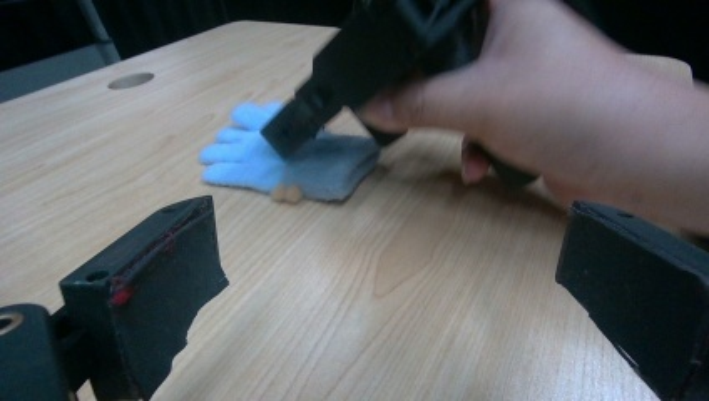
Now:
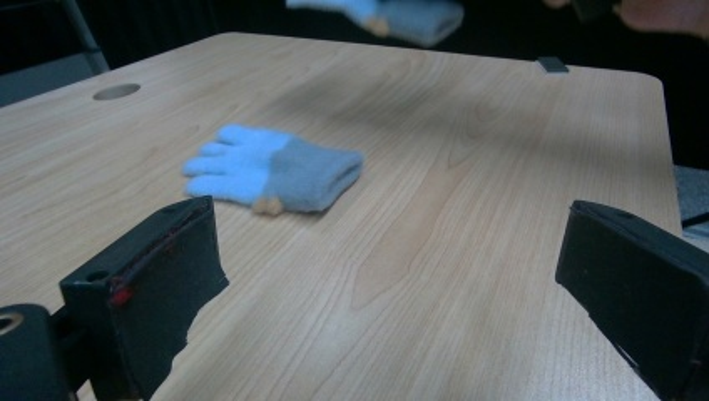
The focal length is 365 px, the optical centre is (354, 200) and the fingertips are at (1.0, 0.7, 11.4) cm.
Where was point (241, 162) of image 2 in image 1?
[258, 150]
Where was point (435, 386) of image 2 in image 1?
[462, 375]
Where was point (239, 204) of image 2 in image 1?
[258, 191]
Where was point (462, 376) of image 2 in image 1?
[489, 365]
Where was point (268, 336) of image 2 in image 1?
[290, 323]
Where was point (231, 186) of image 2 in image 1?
[249, 173]
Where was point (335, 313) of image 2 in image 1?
[357, 300]
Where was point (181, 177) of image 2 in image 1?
[198, 165]
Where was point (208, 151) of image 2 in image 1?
[224, 139]
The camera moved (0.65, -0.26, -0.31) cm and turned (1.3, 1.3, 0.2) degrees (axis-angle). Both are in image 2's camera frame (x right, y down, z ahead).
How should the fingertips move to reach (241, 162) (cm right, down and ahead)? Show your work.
In image 1: (258, 150)
Lens distortion: small
With the camera's turn undone = (258, 150) rotated by (-1.3, -1.3, -0.2) degrees = (249, 158)
Shift in x = 249 - 241 = 8 px, too small to triangulate
Depth by eye ~ 24.8 cm
Right of the camera = (x - centre x) * depth / focal length = (241 - 354) * 24.8 / 365 = -7.7 cm
Down from the camera = (y - centre y) * depth / focal length = (162 - 200) * 24.8 / 365 = -2.6 cm
Offset = (right, down, depth) - fingertips = (-7.7, -2.6, 24.8) - (1.0, 0.7, 11.4) = (-8.7, -3.3, 13.4) cm
If I closed now, would that point be between the fingertips? no
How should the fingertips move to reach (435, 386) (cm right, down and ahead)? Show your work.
In image 1: (462, 375)
Lens distortion: small
With the camera's turn undone = (462, 375) rotated by (-1.3, -1.3, -0.2) degrees = (455, 384)
Shift in x = 455 - 435 = 20 px
Pixels from centre = 455 - 354 = 101 px
Depth = (focal length * move right - pixels from centre * move ahead) / shift = (365 * 0.65 - 101 * (-0.31)) / 20 = (237.25 - (-31.31)) / 20 = 268.56 / 20 = 13.4 cm
Right of the camera = (x - centre x) * depth / focal length = (435 - 354) * 13.4 / 365 = 3.0 cm
Down from the camera = (y - centre y) * depth / focal length = (386 - 200) * 13.4 / 365 = 6.8 cm
Offset = (right, down, depth) - fingertips = (3.0, 6.8, 13.4) - (1.0, 0.7, 11.4) = (2.0, 6.1, 2.0) cm
If I closed now, would that point be between the fingertips? no
